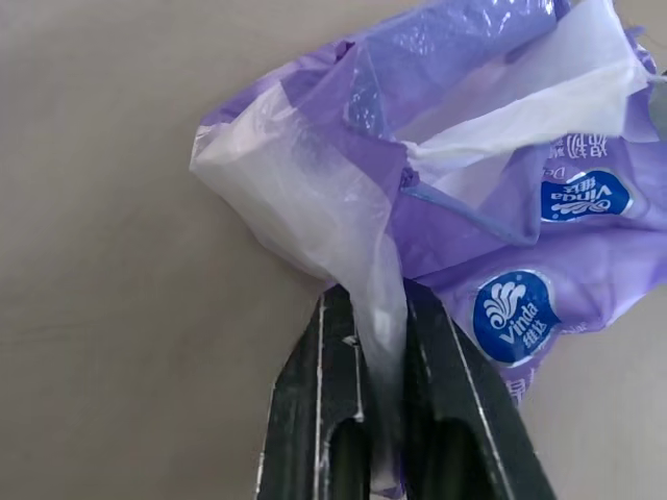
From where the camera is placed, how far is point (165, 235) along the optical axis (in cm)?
9.8

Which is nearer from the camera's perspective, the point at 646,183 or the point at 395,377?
the point at 395,377

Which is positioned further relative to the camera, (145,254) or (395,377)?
(145,254)

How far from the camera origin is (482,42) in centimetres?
10.9

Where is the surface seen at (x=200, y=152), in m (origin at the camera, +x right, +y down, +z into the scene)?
(-0.028, -0.021, 0.091)

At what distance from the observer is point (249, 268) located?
100mm

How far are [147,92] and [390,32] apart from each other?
2.56 inches

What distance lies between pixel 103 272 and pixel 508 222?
9.5cm

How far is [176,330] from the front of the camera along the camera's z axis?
0.302 ft

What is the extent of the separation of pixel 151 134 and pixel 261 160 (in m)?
0.044

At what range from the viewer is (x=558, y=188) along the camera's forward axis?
11.0 cm

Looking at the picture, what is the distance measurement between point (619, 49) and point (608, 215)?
4.1 cm

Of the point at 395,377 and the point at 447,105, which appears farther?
the point at 447,105

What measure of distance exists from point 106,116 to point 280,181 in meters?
0.059

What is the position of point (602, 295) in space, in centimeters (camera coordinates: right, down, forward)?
(7.0, 1.2, 10.4)

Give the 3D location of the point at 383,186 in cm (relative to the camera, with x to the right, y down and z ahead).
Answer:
(1.0, -1.1, 7.5)

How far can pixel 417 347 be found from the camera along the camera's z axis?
65 mm

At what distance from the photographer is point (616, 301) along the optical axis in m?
0.105

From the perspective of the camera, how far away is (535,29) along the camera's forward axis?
114 millimetres

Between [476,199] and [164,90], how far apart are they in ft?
0.285

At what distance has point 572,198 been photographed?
0.360ft
